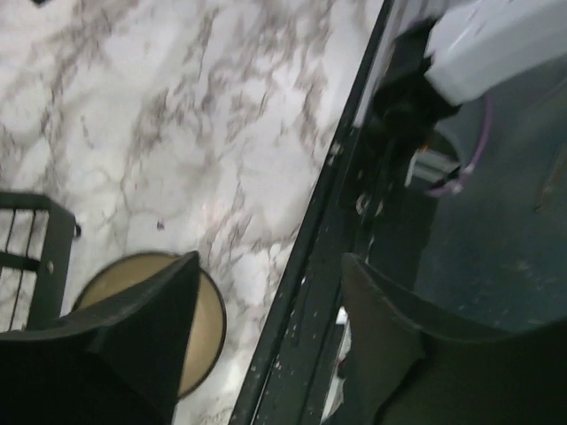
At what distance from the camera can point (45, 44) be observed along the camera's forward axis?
410 mm

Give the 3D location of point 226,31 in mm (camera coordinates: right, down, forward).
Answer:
(-79, -243, 452)

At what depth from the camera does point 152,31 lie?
43.6 cm

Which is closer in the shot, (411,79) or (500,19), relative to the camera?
(500,19)

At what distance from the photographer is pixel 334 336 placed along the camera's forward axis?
0.360 m

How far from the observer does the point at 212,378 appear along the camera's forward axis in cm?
33.3

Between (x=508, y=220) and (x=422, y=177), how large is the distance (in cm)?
12.1

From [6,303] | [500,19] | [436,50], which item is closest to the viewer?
[500,19]

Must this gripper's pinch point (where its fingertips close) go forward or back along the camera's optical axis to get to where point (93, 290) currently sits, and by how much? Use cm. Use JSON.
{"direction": "forward", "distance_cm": 13.1}

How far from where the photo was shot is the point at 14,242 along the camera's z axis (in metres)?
0.341

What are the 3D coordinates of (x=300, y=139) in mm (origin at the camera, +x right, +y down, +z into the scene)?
(17, -94, 421)

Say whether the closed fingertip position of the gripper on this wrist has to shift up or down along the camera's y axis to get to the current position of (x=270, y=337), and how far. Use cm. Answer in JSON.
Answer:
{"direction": "down", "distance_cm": 10.4}

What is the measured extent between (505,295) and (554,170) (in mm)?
193

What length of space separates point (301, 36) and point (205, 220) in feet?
0.933

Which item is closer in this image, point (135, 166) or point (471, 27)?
point (471, 27)

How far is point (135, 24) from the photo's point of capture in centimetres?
43.6

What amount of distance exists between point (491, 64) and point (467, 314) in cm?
26.4

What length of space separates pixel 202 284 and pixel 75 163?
8.28 inches

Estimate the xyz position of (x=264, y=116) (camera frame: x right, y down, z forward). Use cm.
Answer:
(-2.7, -12.3, 42.4)

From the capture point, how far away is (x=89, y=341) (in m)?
0.065

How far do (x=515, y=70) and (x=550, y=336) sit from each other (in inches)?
11.17

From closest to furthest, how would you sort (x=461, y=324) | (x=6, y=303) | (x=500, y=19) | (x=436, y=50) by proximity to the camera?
1. (x=461, y=324)
2. (x=500, y=19)
3. (x=436, y=50)
4. (x=6, y=303)

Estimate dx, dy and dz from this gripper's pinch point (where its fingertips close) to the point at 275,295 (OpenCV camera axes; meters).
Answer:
(-0.004, 0.064, 0.216)

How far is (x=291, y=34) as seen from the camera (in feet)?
1.526

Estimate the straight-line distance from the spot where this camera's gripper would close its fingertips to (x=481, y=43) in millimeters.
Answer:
226

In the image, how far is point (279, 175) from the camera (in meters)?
0.404

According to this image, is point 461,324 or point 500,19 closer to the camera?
point 461,324
